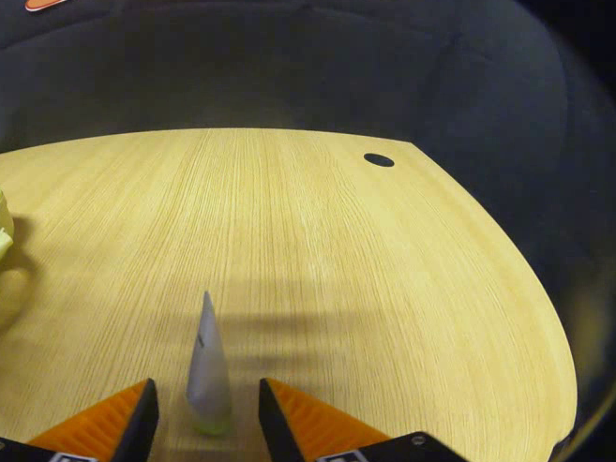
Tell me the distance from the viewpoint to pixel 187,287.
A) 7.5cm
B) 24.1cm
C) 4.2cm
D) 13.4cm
B) 24.1cm
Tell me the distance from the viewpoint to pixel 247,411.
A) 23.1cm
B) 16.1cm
B) 16.1cm
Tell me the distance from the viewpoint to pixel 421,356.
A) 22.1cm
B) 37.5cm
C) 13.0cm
A) 22.1cm
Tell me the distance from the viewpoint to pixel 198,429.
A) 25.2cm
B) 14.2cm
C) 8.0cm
B) 14.2cm
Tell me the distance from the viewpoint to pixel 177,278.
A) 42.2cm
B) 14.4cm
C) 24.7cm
C) 24.7cm
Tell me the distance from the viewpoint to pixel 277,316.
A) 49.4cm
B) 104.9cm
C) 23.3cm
C) 23.3cm
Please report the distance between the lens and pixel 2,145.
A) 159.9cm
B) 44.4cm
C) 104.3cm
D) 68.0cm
B) 44.4cm
